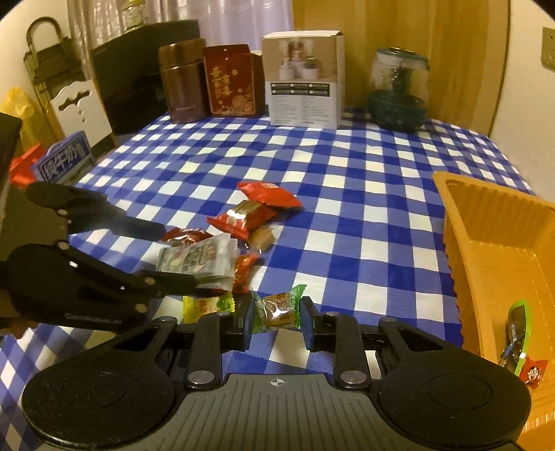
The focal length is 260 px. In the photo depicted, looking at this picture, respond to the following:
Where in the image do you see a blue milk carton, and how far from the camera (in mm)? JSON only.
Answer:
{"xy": [66, 160], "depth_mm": 642}

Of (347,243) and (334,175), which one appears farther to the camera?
(334,175)

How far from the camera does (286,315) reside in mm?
138

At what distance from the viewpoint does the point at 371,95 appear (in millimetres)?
432

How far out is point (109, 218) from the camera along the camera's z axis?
0.180m

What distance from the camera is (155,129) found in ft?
1.725

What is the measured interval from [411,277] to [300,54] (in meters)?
0.388

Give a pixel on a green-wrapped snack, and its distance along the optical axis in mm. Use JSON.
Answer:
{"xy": [278, 307], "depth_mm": 141}

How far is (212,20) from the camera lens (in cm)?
106.8

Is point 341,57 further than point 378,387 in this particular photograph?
Yes

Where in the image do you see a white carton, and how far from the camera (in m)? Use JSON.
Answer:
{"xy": [304, 80], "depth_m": 0.396}

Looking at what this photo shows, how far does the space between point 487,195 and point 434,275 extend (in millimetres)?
112

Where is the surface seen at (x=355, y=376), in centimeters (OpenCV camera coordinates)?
(2.0, 3.4, 5.6)

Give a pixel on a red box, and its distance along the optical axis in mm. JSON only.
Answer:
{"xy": [231, 80], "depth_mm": 458}

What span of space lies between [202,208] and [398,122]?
1.281 feet

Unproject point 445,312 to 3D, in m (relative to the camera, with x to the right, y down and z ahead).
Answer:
(0.148, 0.064, 0.184)

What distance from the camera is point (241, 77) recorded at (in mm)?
451

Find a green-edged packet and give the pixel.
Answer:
(519,333)

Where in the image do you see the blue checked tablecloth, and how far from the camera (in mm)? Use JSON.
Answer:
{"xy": [347, 180], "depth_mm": 328}

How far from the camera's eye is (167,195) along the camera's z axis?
1.096 feet

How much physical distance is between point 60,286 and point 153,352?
0.278 ft

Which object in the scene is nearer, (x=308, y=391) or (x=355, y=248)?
(x=308, y=391)

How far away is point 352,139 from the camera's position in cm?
41.4
